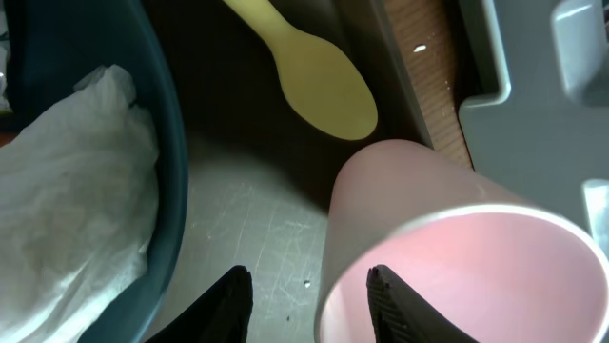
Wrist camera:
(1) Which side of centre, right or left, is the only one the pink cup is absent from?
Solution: left
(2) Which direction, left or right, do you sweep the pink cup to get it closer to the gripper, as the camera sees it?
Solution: left
